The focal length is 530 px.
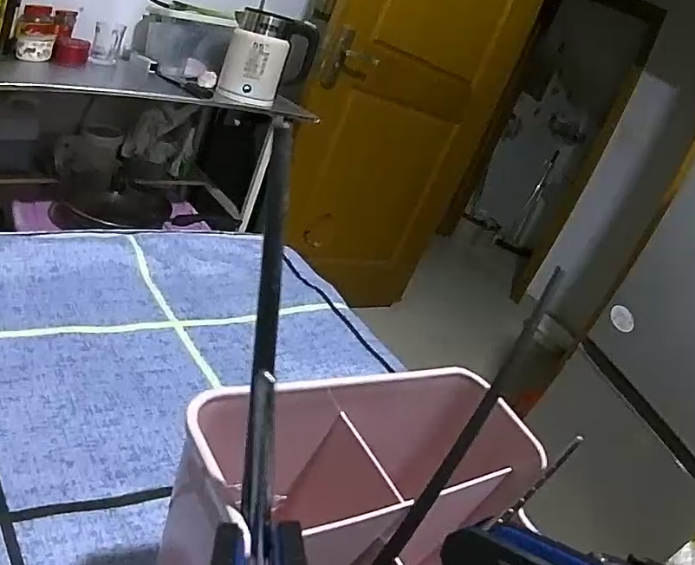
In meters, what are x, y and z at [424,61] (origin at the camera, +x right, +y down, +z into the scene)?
(0.262, -0.708, 1.591)

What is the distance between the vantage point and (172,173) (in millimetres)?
1528

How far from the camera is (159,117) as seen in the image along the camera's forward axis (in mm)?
1405

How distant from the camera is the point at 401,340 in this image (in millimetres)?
2064

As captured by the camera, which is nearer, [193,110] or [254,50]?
[254,50]

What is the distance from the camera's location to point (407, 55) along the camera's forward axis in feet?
5.048

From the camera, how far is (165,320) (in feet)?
1.359

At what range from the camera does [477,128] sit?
1.927m

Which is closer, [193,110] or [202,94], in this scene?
[202,94]

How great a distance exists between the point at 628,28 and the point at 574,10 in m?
0.472

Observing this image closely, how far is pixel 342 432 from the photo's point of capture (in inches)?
8.11

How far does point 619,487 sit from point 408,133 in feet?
4.063

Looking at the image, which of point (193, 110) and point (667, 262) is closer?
point (667, 262)

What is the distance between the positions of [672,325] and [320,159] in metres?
1.057

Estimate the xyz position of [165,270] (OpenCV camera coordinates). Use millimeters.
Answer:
(-165, -14, 472)

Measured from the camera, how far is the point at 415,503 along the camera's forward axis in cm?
18.1

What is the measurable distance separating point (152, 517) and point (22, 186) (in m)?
1.323
